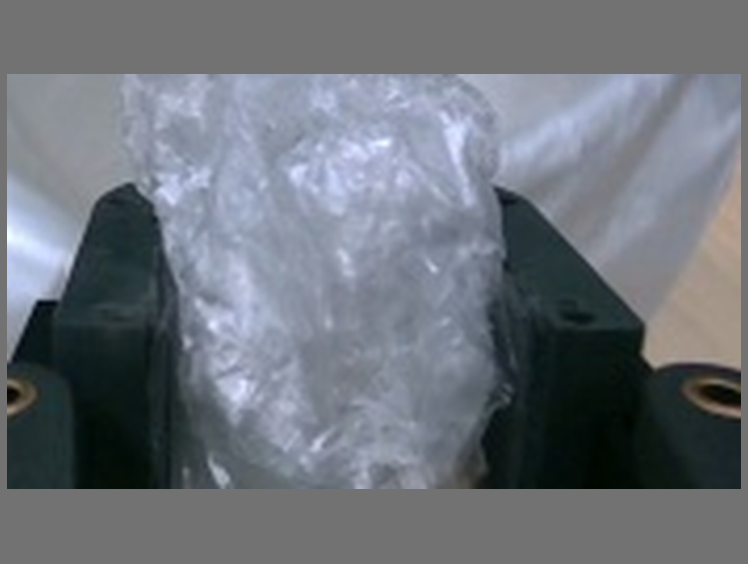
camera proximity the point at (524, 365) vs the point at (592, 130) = point at (524, 365)
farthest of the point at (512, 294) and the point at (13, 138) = point at (13, 138)
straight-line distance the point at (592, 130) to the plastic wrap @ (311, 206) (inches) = 4.3
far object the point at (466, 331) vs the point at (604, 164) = point at (604, 164)
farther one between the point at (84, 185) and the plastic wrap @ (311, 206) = point at (84, 185)
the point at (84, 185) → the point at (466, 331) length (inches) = 11.3
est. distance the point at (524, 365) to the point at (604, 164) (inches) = 4.6
